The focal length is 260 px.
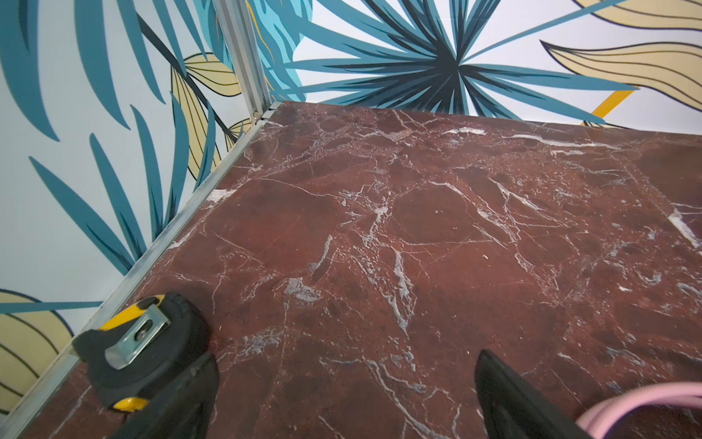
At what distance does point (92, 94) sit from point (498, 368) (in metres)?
0.351

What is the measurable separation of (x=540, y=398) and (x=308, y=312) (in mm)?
161

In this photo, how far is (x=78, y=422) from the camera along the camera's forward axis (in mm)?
162

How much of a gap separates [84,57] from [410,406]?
36.7 centimetres

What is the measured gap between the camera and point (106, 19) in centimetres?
23.0

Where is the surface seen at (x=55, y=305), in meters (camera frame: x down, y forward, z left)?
(0.071, 0.224, 0.262)

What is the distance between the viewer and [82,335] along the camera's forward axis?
0.165m

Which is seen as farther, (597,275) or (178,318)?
(597,275)

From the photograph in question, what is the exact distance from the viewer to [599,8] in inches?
11.45

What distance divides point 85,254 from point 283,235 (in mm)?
189

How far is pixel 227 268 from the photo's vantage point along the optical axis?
0.759ft

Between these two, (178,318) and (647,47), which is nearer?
(178,318)

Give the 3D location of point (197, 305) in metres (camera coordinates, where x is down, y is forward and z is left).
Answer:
(0.066, 0.210, 0.126)

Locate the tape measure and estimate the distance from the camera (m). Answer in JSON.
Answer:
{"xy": [137, 345], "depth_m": 0.160}

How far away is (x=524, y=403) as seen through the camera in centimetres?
6.9

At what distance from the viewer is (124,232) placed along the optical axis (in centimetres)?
27.5

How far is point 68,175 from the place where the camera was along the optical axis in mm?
220

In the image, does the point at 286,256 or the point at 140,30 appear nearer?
the point at 286,256
